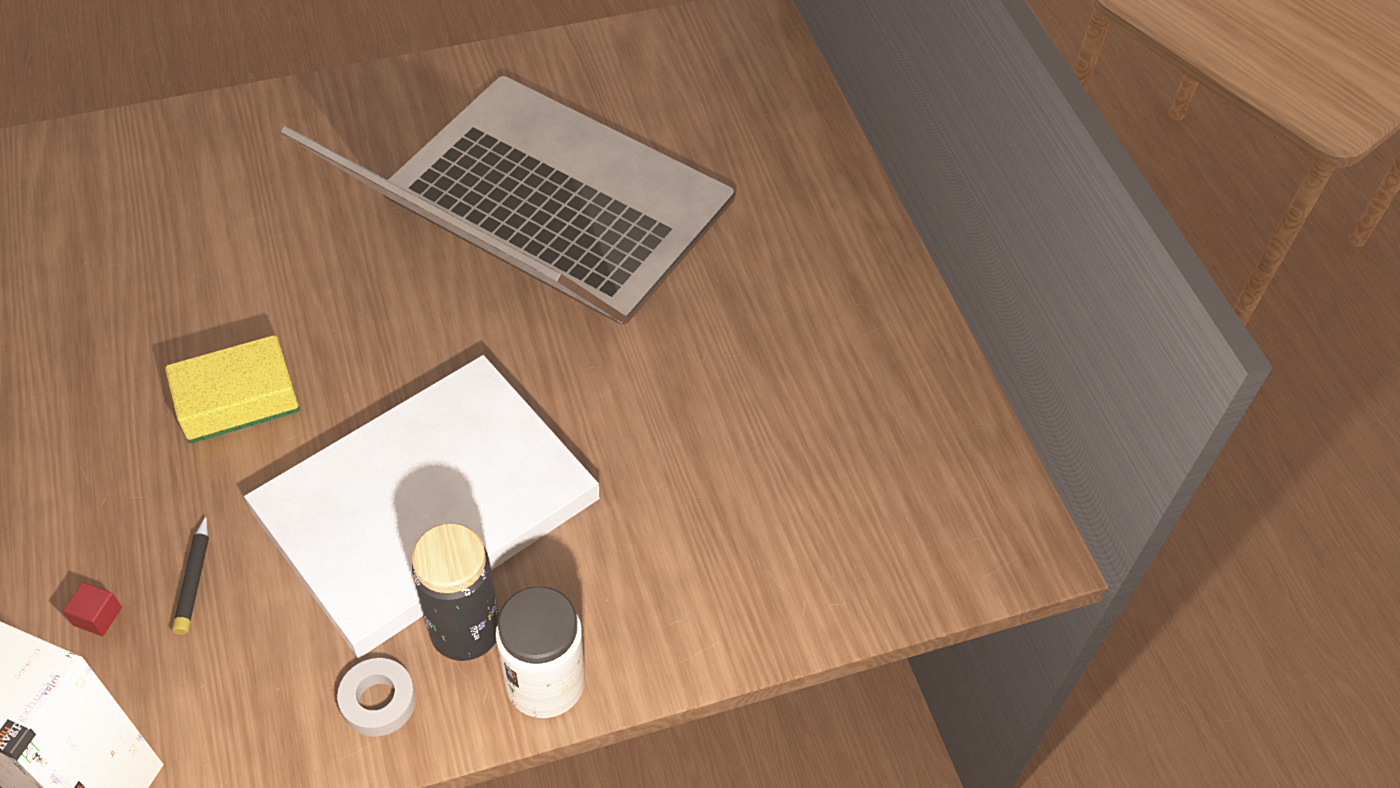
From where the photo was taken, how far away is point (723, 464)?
4.372 feet

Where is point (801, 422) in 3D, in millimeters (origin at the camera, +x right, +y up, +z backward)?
(98, -27, -1363)

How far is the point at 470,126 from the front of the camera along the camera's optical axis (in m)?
1.56

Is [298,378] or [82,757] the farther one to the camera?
[298,378]

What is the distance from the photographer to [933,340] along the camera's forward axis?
142.7cm

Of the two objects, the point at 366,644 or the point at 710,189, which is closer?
the point at 366,644

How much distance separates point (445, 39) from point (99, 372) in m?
1.36

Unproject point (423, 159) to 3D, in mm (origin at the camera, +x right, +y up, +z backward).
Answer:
(-299, 253, -1529)

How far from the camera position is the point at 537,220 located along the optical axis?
1483 mm

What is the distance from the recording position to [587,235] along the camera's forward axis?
147.4 centimetres

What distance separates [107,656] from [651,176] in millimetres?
720

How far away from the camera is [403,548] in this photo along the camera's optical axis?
1237 millimetres

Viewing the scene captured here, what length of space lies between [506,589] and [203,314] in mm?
442

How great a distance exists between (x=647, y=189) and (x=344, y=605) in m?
0.56

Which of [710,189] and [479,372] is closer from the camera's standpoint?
[479,372]

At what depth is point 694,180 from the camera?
1525 millimetres

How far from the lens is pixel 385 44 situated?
2.55 metres
